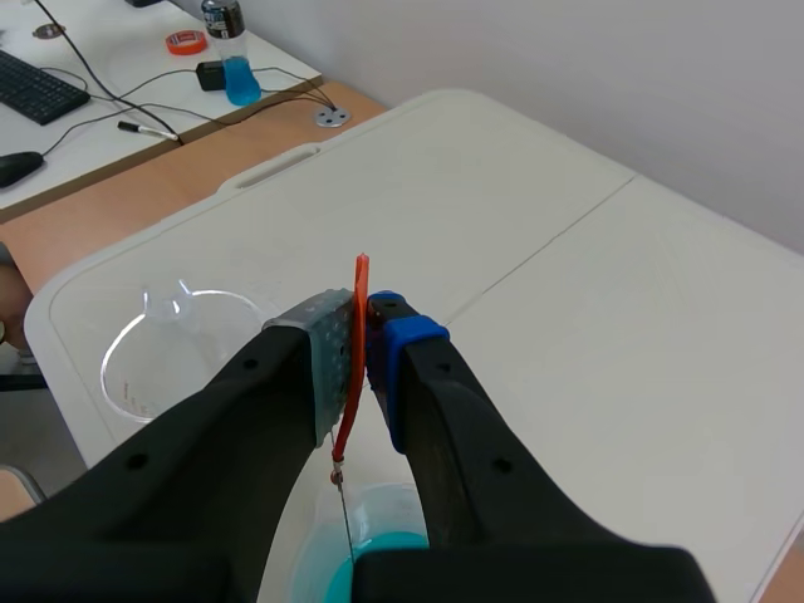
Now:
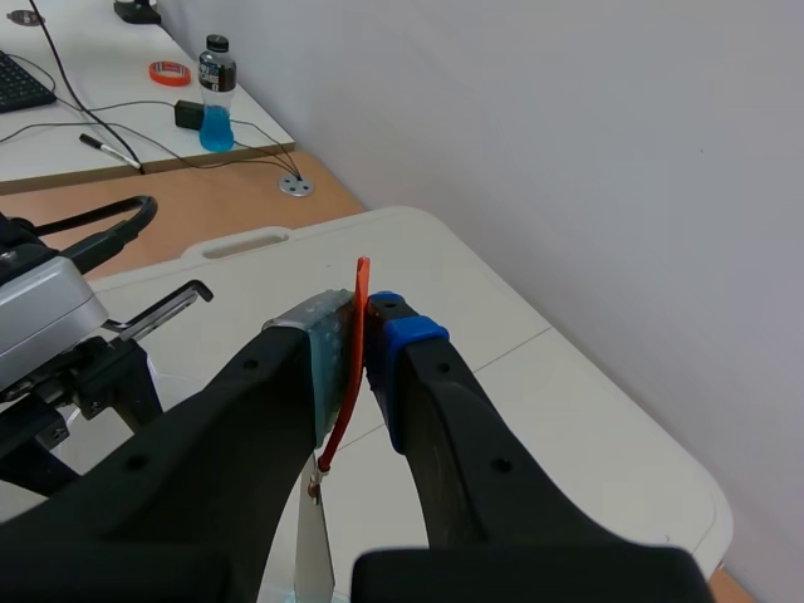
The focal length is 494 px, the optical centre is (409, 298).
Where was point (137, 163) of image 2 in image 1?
[174, 135]
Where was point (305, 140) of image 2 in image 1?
[333, 71]
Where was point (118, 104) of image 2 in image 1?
[144, 83]
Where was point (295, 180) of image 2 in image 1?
[330, 111]
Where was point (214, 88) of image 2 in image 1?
[224, 36]
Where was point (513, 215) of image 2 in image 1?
[567, 70]
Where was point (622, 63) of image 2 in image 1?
out of view
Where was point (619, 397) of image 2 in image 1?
[738, 235]
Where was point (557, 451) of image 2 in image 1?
[668, 307]
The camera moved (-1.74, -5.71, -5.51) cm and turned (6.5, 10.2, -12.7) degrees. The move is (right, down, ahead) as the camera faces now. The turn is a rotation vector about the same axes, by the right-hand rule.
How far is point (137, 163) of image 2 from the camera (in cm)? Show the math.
Same point in image 1: (174, 135)
Lens distortion: small
With the camera's turn undone = (174, 135) rotated by (-6.5, -10.2, 12.7) degrees = (108, 122)
Disparity in y = 122 - 163 = -41 px
Pixels from centre = 122 - 298 = -176 px
Depth = (focal length × move down - pixels from centre × move ahead) / disparity = (494 × (-5.71) - (-176) × (-5.51)) / (-41) = (-2820.74 - 969.76) / (-41) = -3790.5 / (-41) = 92.5 cm
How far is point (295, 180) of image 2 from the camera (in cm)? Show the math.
Same point in image 1: (330, 111)
Lens distortion: small
With the camera's turn undone = (330, 111) rotated by (-6.5, -10.2, 12.7) degrees = (280, 144)
Disparity in y = 144 - 180 = -36 px
Pixels from centre = 144 - 298 = -154 px
Depth = (focal length × move down - pixels from centre × move ahead) / disparity = (494 × (-5.71) - (-154) × (-5.51)) / (-36) = (-2820.74 - 848.54) / (-36) = -3669.28 / (-36) = 101.9 cm
